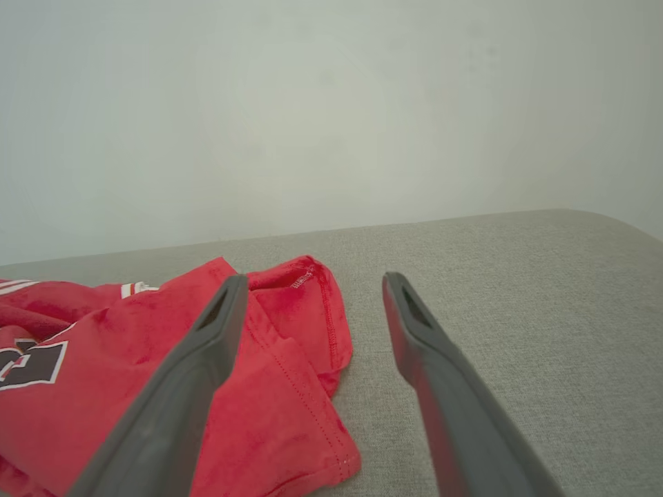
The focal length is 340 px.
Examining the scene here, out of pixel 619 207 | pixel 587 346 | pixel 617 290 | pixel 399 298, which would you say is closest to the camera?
pixel 399 298

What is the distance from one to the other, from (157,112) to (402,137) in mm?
417

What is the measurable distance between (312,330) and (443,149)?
457mm

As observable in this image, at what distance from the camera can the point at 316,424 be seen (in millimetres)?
181

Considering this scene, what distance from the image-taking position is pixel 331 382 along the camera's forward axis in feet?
0.699

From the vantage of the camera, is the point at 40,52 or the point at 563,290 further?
the point at 40,52

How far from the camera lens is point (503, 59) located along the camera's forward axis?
544mm

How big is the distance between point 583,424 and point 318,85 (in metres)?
0.550

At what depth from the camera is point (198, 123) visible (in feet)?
1.933

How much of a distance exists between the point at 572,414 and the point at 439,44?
538mm

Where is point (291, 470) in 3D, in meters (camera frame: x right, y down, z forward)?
(-0.021, 0.114, 0.164)

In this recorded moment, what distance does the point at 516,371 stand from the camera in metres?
0.219

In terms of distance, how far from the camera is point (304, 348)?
0.804 feet

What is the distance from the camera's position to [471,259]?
350 mm

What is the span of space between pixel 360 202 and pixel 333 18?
0.286m

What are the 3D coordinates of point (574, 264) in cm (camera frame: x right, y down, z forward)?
(23.7, 1.5, 33.0)

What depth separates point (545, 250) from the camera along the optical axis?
35.8cm

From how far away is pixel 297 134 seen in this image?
1.947 ft

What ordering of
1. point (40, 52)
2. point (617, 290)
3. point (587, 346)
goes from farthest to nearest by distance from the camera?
point (40, 52) → point (617, 290) → point (587, 346)

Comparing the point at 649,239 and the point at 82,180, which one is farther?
the point at 82,180

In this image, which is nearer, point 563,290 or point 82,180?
point 563,290

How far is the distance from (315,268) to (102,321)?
0.176 m

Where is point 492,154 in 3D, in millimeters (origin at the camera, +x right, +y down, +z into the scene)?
(276, -161, 600)
